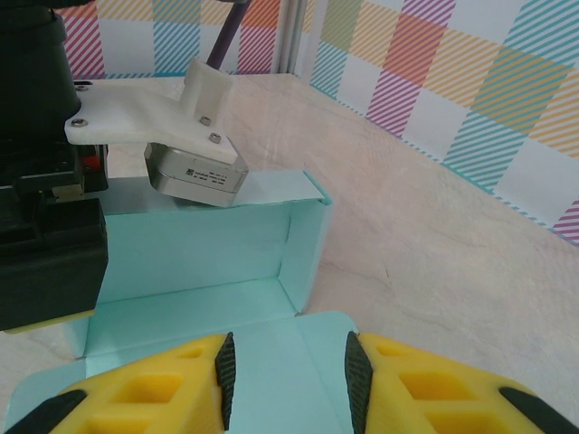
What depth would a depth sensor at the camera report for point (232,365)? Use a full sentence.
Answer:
The distance between the camera and point (232,365) comes out to 8.9 centimetres.
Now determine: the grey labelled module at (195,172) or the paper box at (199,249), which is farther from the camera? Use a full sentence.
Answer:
Of the grey labelled module at (195,172) and the paper box at (199,249), the more remote from the camera is the paper box.
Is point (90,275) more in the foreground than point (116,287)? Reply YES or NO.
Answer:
YES
